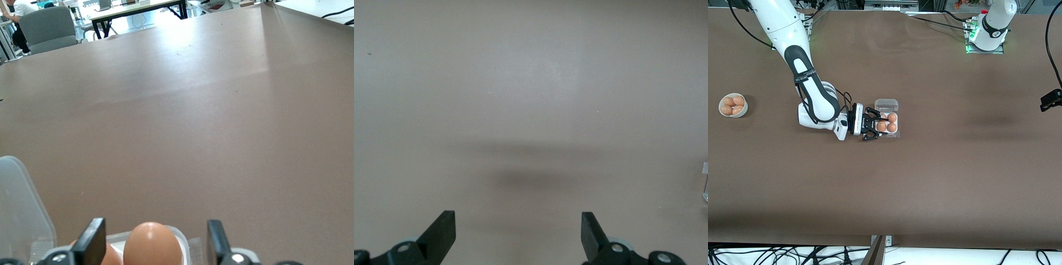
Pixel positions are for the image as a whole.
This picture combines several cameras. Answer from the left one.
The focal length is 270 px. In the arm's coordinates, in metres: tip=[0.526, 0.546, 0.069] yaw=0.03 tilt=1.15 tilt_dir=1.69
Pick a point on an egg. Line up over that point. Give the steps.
Egg: pixel (153, 255)
Where the gripper would land: (164, 250)
Error right in the image ≈ -0.008 m
Error up in the image ≈ -0.003 m
Image right, in the arm's axes = (cos(yaw), sin(yaw)) = (cos(0.03), sin(0.03)) = (1.000, 0.030)
Image up, in the arm's axes = (-sin(yaw), cos(yaw)) = (-0.030, 1.000)
Move = error right × image right + error up × image up = -0.008 × (1.000, 0.030) + (-0.003) × (-0.030, 1.000) = (-0.008, -0.003) m
Target = tip + move = (0.526, 0.546) + (-0.008, -0.003) = (0.518, 0.543) m
Length of the move = √((-0.008)² + (-0.003)²) = 0.009 m
Lined up before moving (within 0.02 m)? 0.009 < 0.02, so yes
